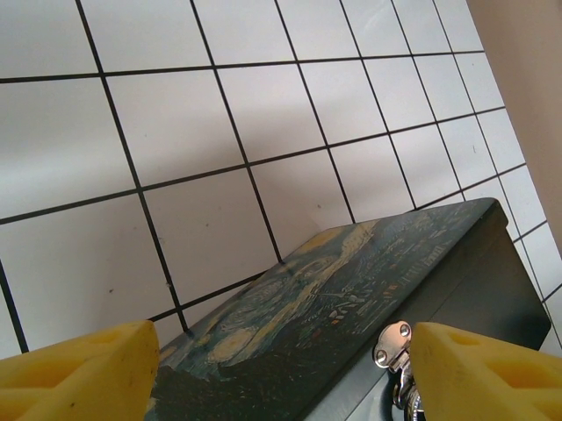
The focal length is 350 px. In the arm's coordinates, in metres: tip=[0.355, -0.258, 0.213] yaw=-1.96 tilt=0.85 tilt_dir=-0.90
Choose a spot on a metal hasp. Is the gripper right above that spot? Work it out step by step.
Metal hasp: pixel (391, 351)
Where the gripper would land: (153, 315)
Error right in the image ≈ 0.060 m
Error up in the image ≈ -0.009 m
Image right, in the arm's axes = (cos(yaw), sin(yaw)) = (cos(-1.96), sin(-1.96)) = (-0.379, -0.925)
Image up, in the arm's axes = (-sin(yaw), cos(yaw)) = (0.925, -0.379)
Move = error right * image right + error up * image up = 0.060 * (-0.379, -0.925) + (-0.009) * (0.925, -0.379) = (-0.031, -0.052) m
New position = tip + move = (0.355, -0.258) + (-0.031, -0.052) = (0.324, -0.310) m
Distance to move = sqrt((-0.031)^2 + (-0.052)^2) = 0.061 m
Lined up (within 0.02 m)? 0.061 >= 0.02, so no
